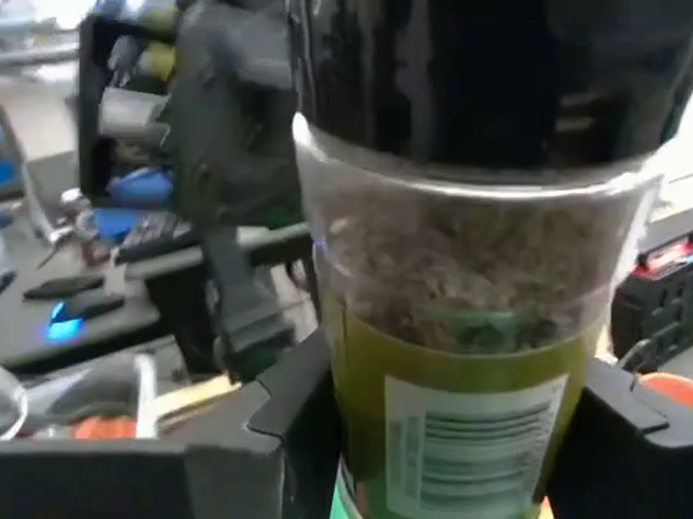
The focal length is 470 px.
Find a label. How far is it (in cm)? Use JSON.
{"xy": [468, 440], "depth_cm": 6.7}
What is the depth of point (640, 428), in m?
0.062
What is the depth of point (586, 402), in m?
0.074
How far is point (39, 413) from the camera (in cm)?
45.4
